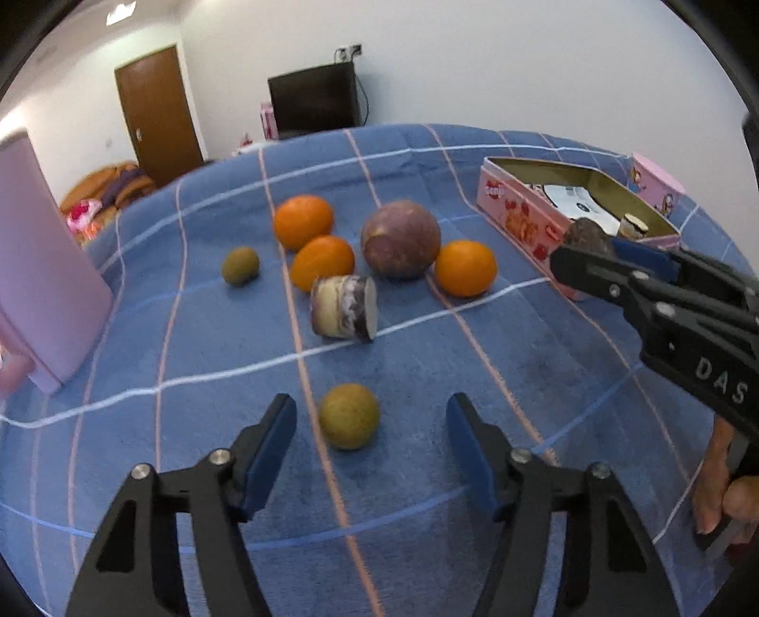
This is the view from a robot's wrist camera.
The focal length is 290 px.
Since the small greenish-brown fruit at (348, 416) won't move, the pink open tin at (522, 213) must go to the left in the image to meet it.
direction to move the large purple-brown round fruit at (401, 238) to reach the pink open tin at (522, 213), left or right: right
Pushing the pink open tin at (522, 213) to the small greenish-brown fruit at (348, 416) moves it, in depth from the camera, closer
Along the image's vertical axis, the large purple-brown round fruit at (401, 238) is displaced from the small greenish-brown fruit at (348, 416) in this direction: up.
